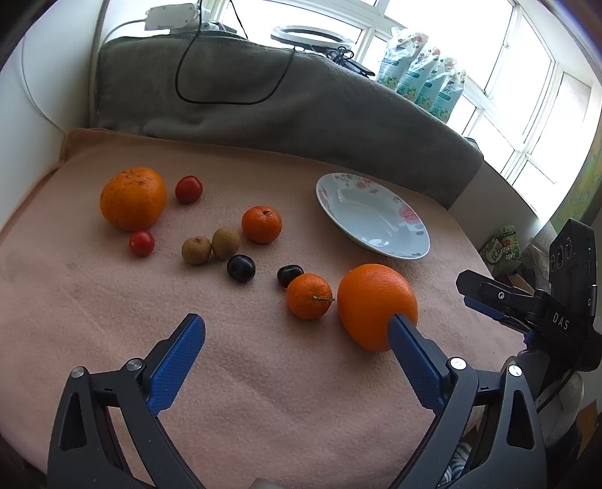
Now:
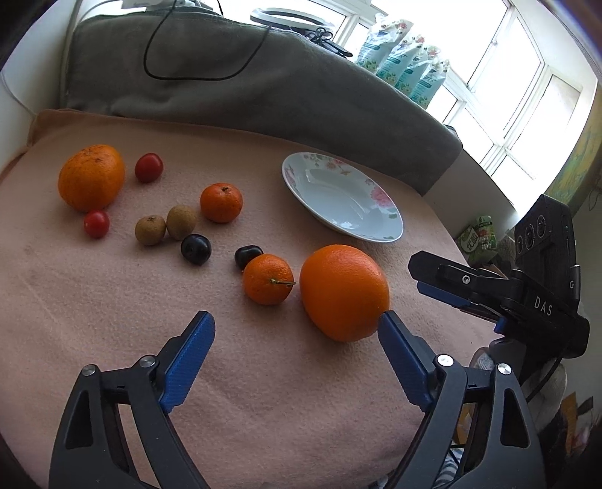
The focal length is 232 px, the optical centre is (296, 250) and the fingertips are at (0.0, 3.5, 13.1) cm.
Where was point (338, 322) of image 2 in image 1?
[372, 335]
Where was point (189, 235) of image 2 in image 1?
[234, 256]
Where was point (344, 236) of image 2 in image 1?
[375, 254]
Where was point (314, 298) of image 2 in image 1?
[350, 313]
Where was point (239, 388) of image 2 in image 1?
[282, 393]
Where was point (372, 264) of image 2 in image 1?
[403, 281]
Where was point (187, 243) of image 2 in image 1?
[233, 263]
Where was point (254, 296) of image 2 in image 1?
[297, 312]
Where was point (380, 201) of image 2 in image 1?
[407, 218]
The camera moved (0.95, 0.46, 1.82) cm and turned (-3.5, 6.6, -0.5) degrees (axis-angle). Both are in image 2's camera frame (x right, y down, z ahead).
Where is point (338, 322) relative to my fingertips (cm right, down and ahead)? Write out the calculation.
In image 1: (372, 335)
Lens distortion: small
Corrected for the turn = (372, 335) rotated by (3.5, -6.6, 0.5) degrees = (342, 318)
Disparity in x = 342 - 338 = 4 px, too small to triangulate
Depth by eye ≈ 14.8 cm
Right of the camera ≈ 2.8 cm
Down from the camera ≈ 4.9 cm
From the fingertips = (right, down, depth) - fingertips = (2.8, 4.9, 14.8) - (0.0, 3.5, 13.1) = (2.8, 1.4, 1.7) cm
If I closed now, would that point be between the fingertips? maybe
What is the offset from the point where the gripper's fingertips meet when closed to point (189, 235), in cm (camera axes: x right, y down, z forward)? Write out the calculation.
In image 1: (234, 256)
Lens distortion: too large to triangulate
Depth by eye ≈ 16.6 cm
Right of the camera ≈ -8.4 cm
Down from the camera ≈ -1.1 cm
From the fingertips = (right, down, depth) - fingertips = (-8.4, -1.1, 16.6) - (0.0, 3.5, 13.1) = (-8.4, -4.6, 3.5) cm
If I closed now, would that point be between the fingertips? no
